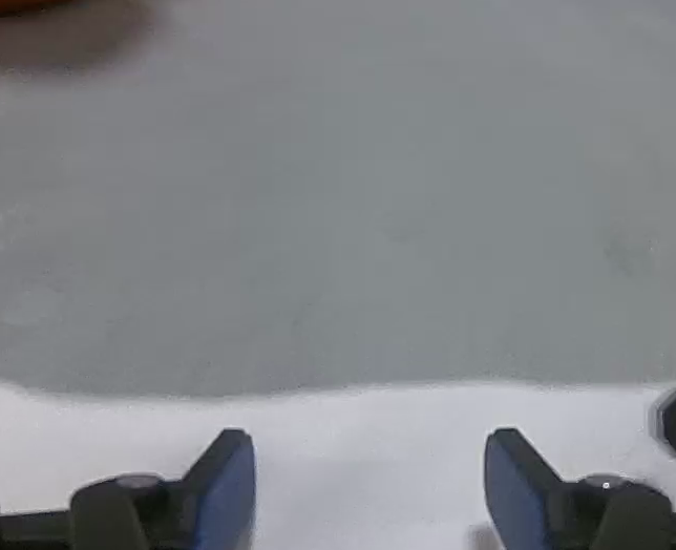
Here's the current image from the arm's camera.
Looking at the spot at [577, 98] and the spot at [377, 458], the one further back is the spot at [577, 98].
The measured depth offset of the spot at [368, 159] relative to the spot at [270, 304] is 8.6 centimeters.
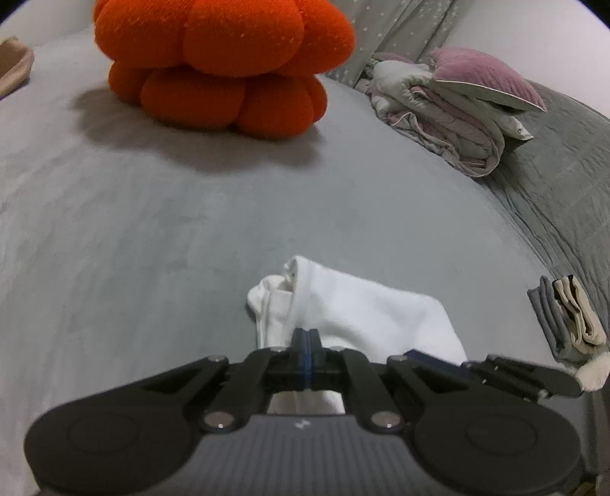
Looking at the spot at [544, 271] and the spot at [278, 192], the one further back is the spot at [544, 271].
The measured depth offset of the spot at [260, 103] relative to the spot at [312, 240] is 5.5 centimeters.
